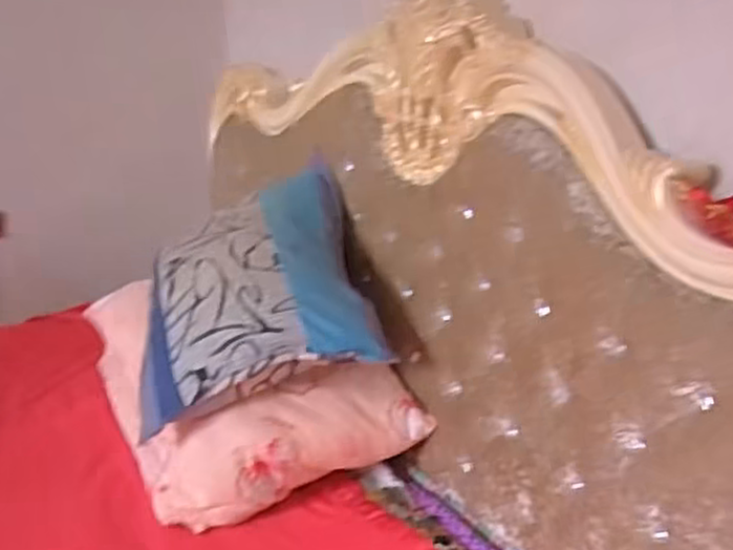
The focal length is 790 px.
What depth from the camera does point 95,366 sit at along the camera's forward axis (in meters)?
1.907

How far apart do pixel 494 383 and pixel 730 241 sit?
0.453m

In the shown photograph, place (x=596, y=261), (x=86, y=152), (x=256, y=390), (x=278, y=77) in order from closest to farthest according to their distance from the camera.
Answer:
1. (x=596, y=261)
2. (x=256, y=390)
3. (x=278, y=77)
4. (x=86, y=152)

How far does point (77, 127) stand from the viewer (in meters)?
2.363

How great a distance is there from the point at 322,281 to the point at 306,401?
0.206 metres

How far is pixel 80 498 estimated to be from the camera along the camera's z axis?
1414mm

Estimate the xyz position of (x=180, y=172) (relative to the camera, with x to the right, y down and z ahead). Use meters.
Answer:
(-0.598, -0.330, 2.550)

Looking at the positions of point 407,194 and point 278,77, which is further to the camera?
point 278,77

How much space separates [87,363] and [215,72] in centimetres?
106.5

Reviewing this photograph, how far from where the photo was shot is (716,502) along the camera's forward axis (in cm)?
92.4

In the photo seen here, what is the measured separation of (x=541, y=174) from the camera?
1.210 meters

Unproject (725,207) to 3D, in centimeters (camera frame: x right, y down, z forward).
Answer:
(44.6, -8.4, 96.9)

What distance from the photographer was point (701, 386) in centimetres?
95.5

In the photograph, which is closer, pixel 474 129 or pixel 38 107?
pixel 474 129

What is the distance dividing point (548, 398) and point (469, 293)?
243 mm

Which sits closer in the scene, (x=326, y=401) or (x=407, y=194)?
(x=326, y=401)

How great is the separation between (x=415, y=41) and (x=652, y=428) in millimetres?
828

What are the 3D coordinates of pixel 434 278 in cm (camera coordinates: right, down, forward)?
(12.2, 0.7, 140.4)

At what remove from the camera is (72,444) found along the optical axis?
1590 mm

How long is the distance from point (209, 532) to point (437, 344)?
497mm

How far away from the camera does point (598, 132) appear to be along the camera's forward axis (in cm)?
112.9

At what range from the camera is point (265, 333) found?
131.7cm

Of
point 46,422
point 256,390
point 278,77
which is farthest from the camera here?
point 278,77
